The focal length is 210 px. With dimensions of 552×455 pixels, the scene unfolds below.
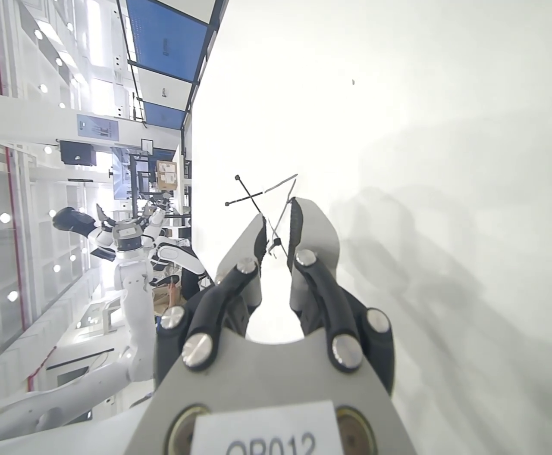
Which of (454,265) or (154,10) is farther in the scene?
(154,10)

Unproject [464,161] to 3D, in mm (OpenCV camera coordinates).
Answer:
(76, -24, 79)

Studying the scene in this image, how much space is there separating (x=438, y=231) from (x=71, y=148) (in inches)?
235.78

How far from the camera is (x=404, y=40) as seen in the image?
0.323 ft

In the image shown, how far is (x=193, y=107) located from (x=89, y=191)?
217.42 inches

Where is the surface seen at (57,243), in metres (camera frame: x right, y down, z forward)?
(-4.948, 0.533, 4.230)

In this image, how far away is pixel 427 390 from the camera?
9.3 centimetres

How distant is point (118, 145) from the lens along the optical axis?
430.2 cm

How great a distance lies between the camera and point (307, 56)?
0.549ft

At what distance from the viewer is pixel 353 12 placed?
125 millimetres

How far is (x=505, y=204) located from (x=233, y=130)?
0.354 meters

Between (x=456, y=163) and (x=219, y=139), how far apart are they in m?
0.430

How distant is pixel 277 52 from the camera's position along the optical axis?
8.22 inches

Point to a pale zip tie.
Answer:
(280, 183)

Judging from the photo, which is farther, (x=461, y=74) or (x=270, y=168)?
(x=270, y=168)

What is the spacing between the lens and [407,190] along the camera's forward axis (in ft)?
0.323

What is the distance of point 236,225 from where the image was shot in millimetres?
339

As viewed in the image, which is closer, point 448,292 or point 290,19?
point 448,292
